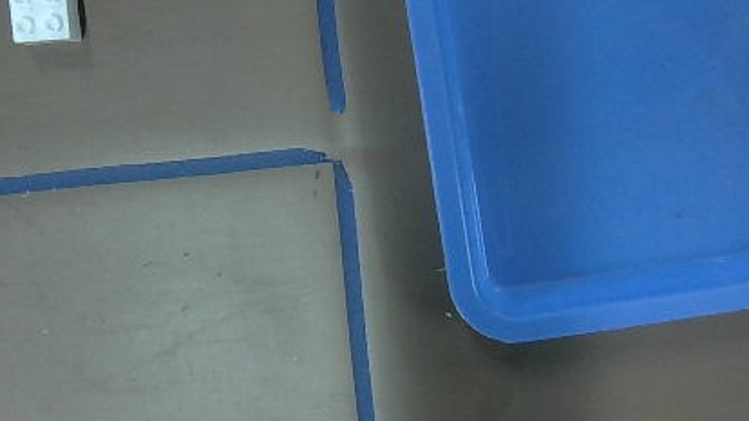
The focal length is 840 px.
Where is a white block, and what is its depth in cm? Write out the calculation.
Location: (42, 8)
Opposite edges: (11, 15), (76, 9)
Apparent size = √((76 - 11)² + (15 - 9)²) = 65 px
Actual size ≈ 3.6 cm
Distance = focal length × actual size / apparent size = 840 × 3.6 / 65 = 46.5 cm
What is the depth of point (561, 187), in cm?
48.6
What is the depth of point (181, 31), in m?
0.483
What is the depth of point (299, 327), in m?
0.501
